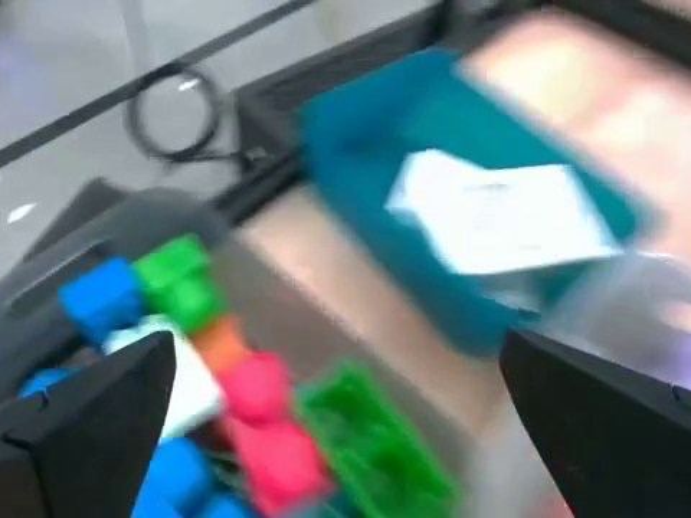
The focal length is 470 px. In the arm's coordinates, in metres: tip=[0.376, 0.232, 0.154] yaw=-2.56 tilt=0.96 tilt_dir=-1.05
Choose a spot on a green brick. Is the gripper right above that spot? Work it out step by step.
Green brick: at (395, 481)
Spot straight below the gripper: (301, 438)
Offset right in the picture ≈ 0.035 m
Offset up in the picture ≈ -0.014 m
Picture right, in the arm's axes = (cos(yaw), sin(yaw)) = (cos(-2.56), sin(-2.56)) = (-0.836, -0.549)
Picture up, in the arm's axes = (-sin(yaw), cos(yaw)) = (0.549, -0.836)
Move = offset right · picture right + offset up · picture up = 0.035 · (-0.836, -0.549) + (-0.014) · (0.549, -0.836) = (-0.037, -0.008) m
New position = tip + move = (0.376, 0.232) + (-0.037, -0.008) = (0.339, 0.224) m
Length of the move = √((-0.037)² + (-0.008)²) = 0.038 m
Lined up (within 0.02 m)? 0.038 ≥ 0.02, so no
